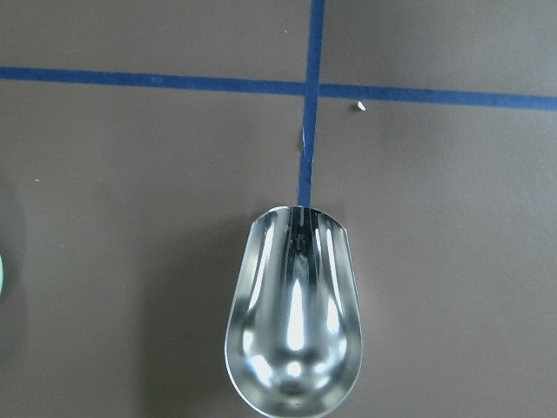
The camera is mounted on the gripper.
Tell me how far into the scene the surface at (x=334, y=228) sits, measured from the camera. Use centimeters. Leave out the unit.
30.6
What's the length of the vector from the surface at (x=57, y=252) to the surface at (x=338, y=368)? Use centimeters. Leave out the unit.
24.2
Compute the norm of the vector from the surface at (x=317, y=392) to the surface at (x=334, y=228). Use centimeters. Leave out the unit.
11.9
